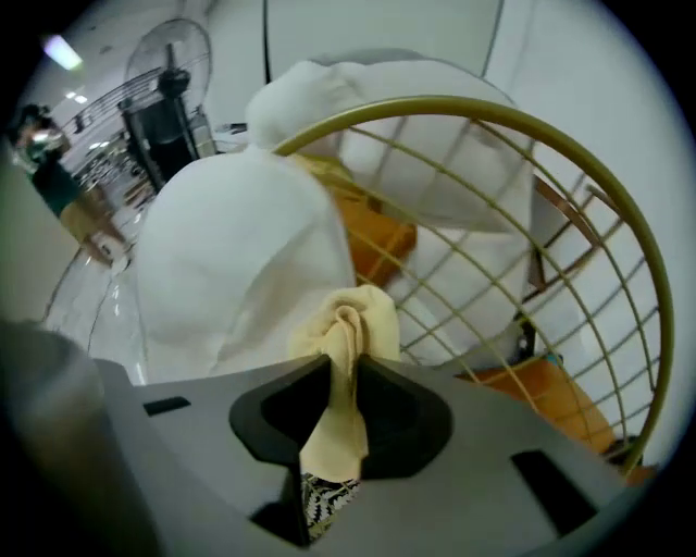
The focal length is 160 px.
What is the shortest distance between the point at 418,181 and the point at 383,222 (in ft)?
0.387

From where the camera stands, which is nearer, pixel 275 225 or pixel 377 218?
pixel 275 225

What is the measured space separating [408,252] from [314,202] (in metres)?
0.242

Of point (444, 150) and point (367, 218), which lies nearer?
point (444, 150)

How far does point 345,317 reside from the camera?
11.0cm

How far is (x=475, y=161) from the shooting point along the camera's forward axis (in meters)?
0.116

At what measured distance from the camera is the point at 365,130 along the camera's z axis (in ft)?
0.578

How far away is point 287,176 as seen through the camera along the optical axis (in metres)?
0.121

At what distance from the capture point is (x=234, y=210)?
0.411ft

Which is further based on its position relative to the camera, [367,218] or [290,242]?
[367,218]

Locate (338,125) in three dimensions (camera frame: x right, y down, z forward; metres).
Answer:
(-0.007, -0.114, 0.098)

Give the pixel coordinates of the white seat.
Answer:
(228,256)

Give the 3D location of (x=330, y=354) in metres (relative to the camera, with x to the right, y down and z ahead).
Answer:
(-0.011, 0.050, 0.101)

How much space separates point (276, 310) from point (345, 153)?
10.33 inches

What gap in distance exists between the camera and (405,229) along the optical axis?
29.1 cm

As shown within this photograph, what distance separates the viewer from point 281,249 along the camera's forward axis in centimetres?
13.5

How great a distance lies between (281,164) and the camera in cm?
11.7

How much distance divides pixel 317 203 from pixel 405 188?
0.457 feet

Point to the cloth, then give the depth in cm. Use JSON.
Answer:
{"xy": [346, 326], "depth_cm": 10.5}
